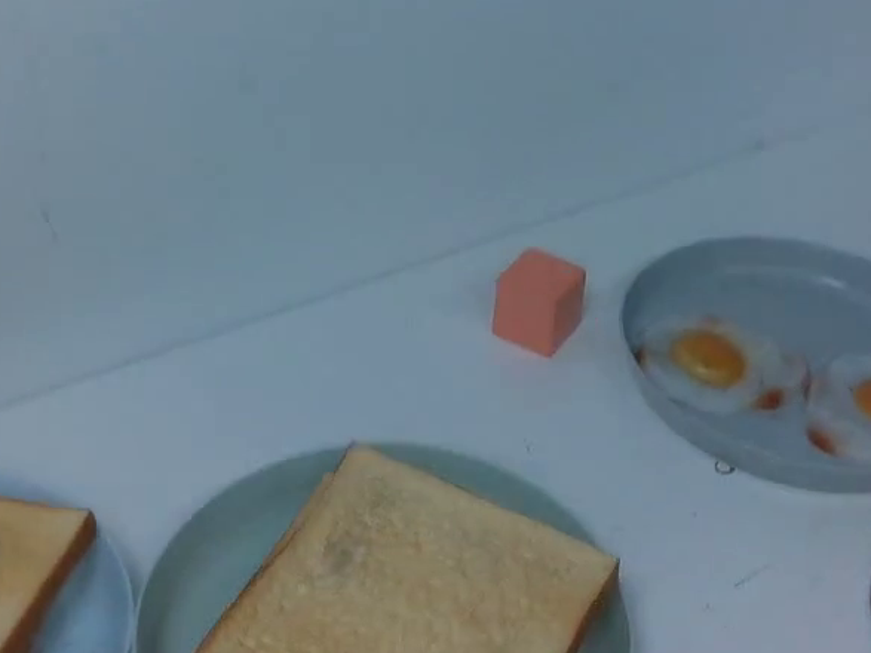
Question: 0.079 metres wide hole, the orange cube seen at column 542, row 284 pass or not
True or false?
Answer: True.

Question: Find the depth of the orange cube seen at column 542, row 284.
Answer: 67.4 centimetres.

